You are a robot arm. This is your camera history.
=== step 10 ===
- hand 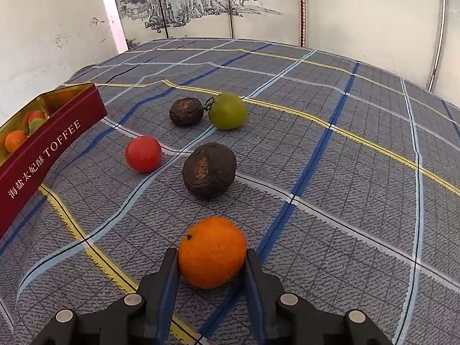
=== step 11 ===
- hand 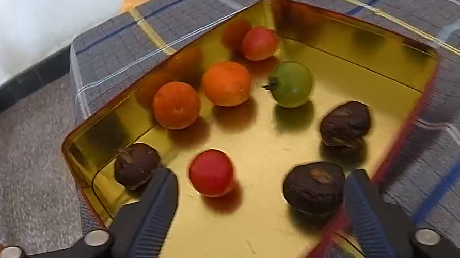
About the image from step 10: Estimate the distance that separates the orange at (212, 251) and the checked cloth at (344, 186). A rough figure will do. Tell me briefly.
roughly 5 in
